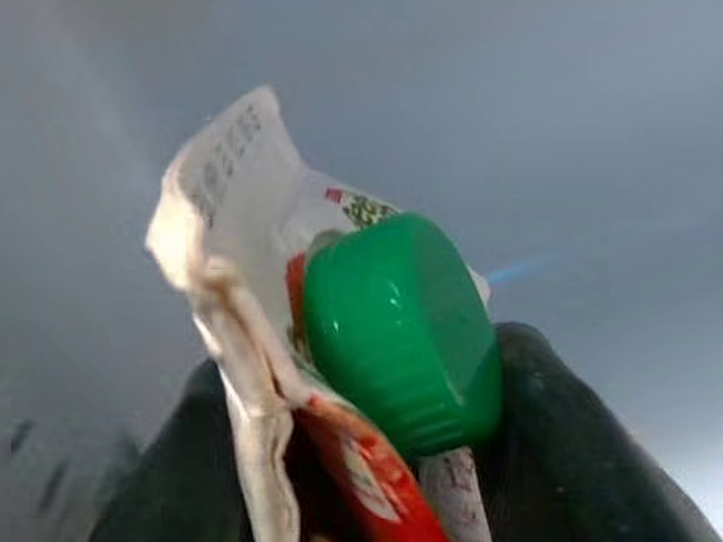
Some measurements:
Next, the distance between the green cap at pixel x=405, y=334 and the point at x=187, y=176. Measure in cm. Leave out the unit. 2.8
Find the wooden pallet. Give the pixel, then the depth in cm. wooden pallet not visible
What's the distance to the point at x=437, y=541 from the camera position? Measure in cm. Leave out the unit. 6.5
